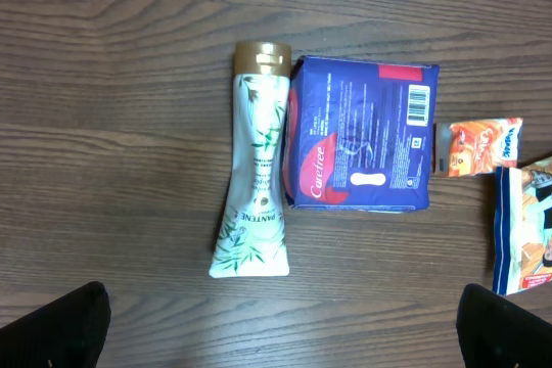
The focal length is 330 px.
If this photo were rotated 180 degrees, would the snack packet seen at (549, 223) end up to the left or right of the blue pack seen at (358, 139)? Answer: left
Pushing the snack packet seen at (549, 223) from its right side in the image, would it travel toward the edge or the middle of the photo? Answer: the middle
